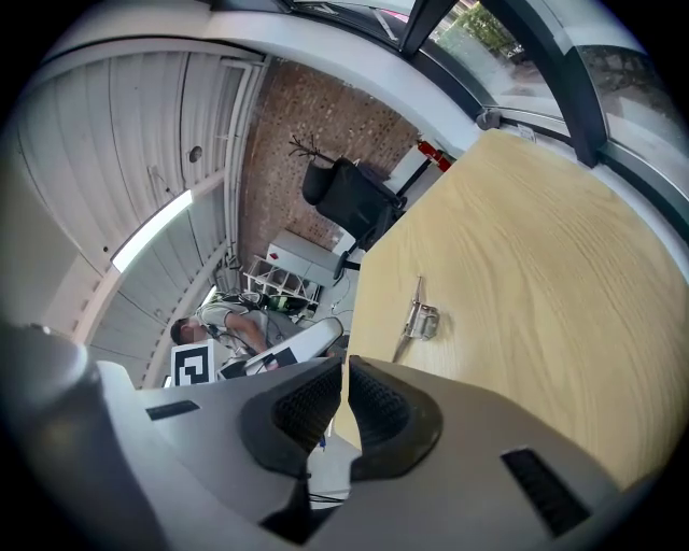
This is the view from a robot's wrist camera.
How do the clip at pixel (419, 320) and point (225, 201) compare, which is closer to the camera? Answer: the clip at pixel (419, 320)
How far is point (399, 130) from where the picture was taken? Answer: 168 cm
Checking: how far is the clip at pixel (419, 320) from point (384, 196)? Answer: 233 cm
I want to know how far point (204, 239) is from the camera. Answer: 269 cm
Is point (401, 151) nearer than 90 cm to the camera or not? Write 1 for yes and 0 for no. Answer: 0
